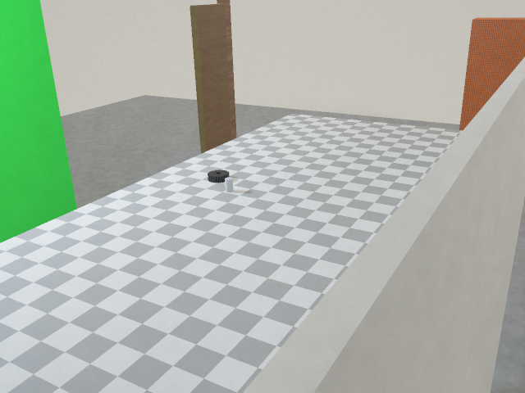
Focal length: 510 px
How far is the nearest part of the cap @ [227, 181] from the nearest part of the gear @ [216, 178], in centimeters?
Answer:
Approx. 4.8cm.
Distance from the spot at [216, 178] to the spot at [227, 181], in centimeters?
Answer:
Approx. 7.0cm.
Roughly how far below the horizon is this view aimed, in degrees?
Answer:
Approx. 22°.
